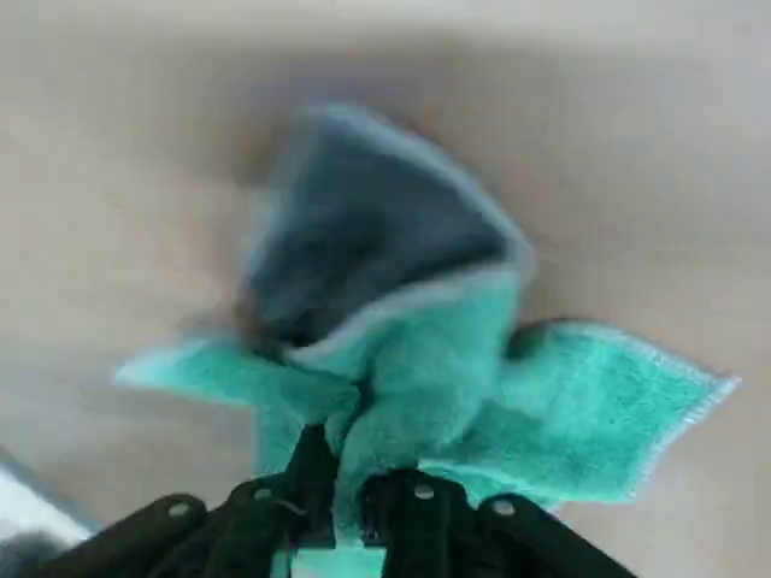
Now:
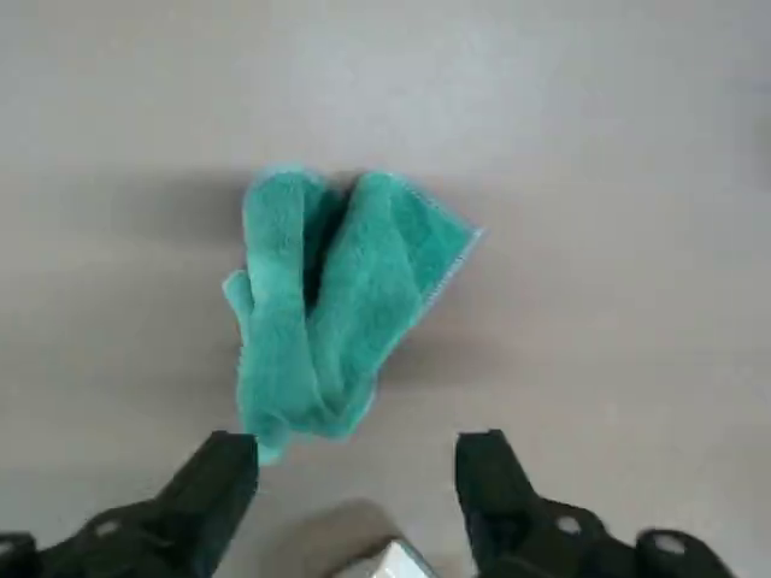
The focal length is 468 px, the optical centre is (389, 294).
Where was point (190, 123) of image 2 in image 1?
out of view
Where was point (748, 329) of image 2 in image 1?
out of view
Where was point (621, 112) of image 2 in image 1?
out of view
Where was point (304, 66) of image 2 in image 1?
out of view
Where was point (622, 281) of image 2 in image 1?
out of view
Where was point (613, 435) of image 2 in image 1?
[228, 214]
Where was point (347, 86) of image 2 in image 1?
out of view
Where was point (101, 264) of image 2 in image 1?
out of view
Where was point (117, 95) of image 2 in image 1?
out of view
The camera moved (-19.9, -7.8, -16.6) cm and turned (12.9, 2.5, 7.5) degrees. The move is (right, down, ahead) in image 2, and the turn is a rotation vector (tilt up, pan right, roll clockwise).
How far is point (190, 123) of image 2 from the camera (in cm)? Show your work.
In image 1: out of view, so can't triangulate
Depth ≈ 23.2 cm
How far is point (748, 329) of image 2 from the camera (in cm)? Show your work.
In image 1: out of view, so can't triangulate
Depth ≈ 28.2 cm
